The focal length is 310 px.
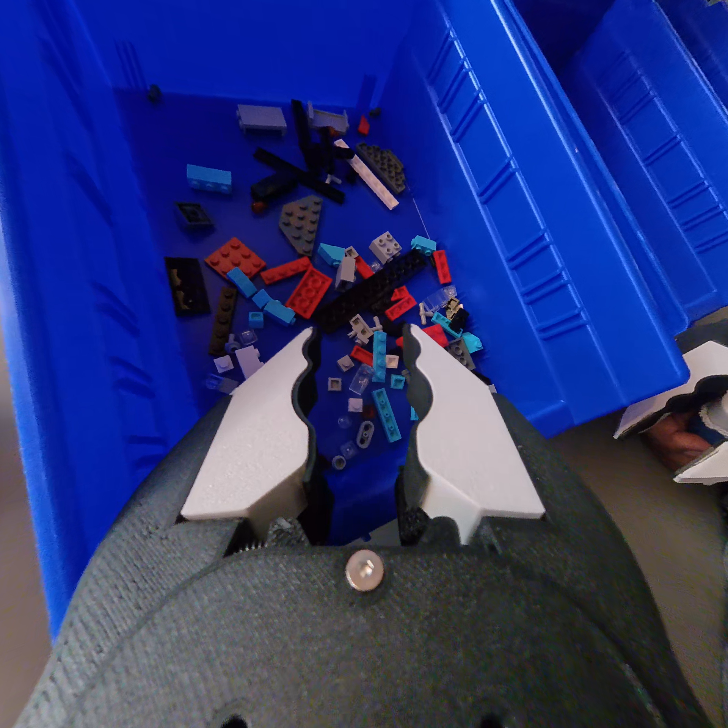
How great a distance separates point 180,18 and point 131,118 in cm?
5.9

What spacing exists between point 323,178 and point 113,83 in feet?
0.42

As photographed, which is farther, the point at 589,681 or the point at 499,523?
the point at 499,523

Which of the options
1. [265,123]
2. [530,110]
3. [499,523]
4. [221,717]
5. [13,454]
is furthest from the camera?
[265,123]

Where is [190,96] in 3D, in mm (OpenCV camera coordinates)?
(-113, -174, 199)

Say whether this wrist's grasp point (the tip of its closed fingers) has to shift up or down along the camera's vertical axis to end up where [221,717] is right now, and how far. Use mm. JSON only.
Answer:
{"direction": "down", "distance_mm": 59}

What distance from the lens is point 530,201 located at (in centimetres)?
16.7

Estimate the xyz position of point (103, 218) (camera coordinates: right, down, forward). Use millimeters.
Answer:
(-95, -53, 112)

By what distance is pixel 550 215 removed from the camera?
0.527ft

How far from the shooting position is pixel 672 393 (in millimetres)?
177

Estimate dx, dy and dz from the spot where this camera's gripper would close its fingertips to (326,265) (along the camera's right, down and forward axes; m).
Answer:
(-0.025, -0.049, 0.049)

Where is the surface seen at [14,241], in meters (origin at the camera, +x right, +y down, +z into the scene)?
(-0.074, -0.026, 0.065)

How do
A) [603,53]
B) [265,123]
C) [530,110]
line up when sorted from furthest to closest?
1. [603,53]
2. [265,123]
3. [530,110]

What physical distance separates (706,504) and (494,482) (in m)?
0.35

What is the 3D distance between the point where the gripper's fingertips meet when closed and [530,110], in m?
0.14

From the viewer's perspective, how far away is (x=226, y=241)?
18.3 centimetres

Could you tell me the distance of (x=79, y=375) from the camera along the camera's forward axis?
7.1cm

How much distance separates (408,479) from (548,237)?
0.505 ft

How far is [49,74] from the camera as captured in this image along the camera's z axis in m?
0.10

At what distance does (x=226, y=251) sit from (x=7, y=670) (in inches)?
7.74

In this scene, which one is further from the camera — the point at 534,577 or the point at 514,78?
the point at 514,78

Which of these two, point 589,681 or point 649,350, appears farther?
point 649,350

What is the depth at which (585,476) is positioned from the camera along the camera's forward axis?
23.2 centimetres

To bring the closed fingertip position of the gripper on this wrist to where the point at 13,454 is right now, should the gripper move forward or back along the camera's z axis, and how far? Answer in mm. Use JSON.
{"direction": "back", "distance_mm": 22}

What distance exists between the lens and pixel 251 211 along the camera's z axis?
0.635ft

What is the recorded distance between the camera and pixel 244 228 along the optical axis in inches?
7.43

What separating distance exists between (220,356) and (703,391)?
29.1 centimetres
